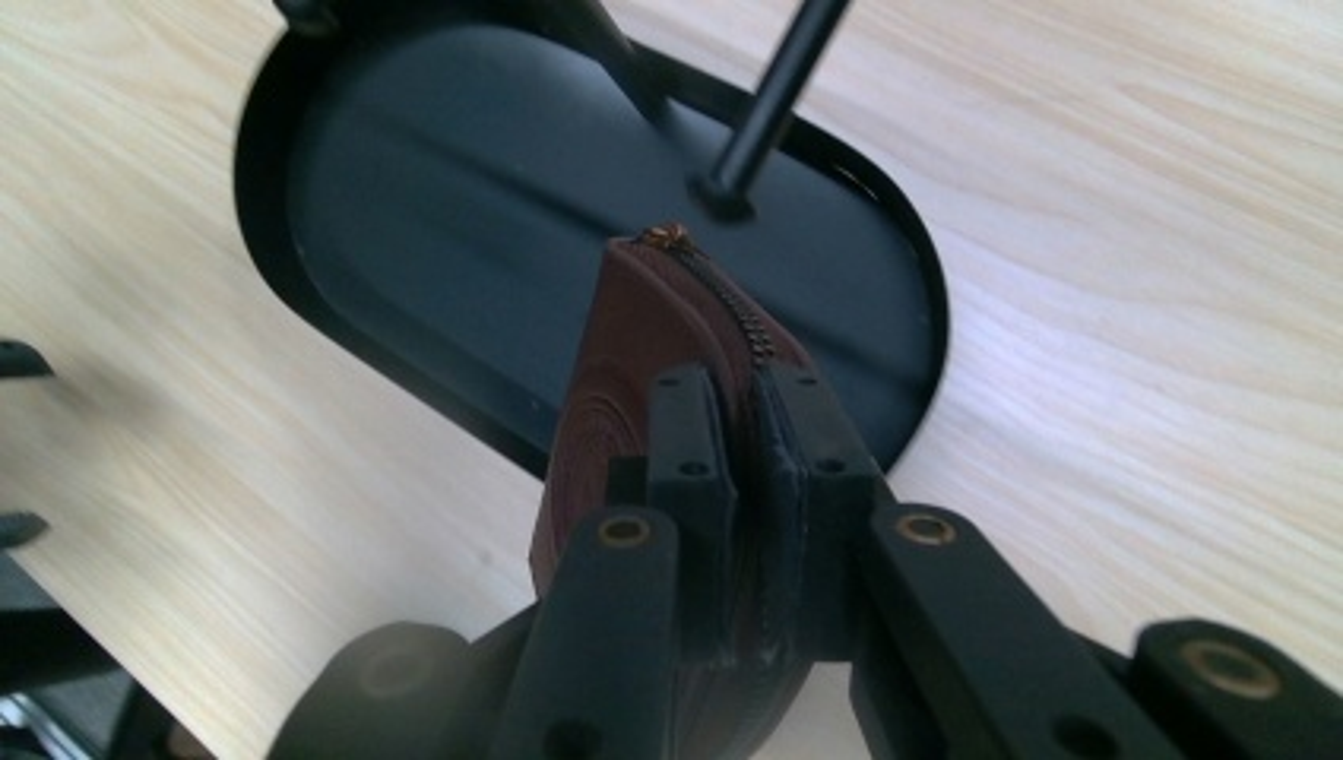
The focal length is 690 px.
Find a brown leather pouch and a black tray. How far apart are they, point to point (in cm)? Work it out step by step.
Brown leather pouch: pixel (679, 292), depth ≈ 15.9 cm
Black tray: pixel (454, 156), depth ≈ 29.0 cm
Difference in the image plane ≈ 11.9 cm
Depth difference = 29.0 − 15.9 = 13.1 cm
Total distance = √(difference in the image plane² + depth difference²) = √(11.9² + 13.1²) = 17.7 cm
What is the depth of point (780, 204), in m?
0.255
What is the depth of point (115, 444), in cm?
32.8
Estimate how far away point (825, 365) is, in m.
0.249
